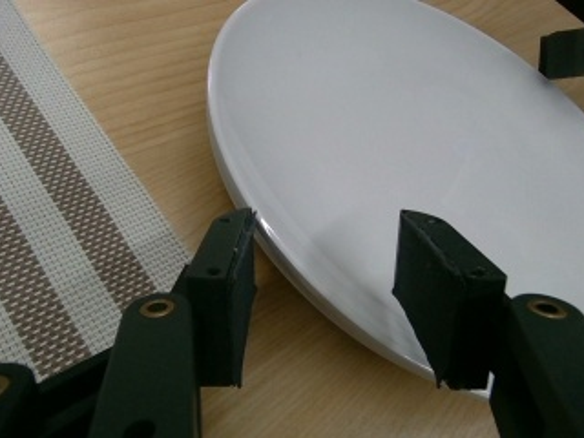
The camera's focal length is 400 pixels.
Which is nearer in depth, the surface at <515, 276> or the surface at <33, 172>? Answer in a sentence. That's the surface at <33, 172>.
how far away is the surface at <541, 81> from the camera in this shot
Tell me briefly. Looks like 21.6cm.
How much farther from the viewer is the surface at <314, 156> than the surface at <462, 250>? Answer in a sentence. My estimate is 7.2cm.
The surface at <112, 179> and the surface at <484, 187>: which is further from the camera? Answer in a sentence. My answer is the surface at <484, 187>.
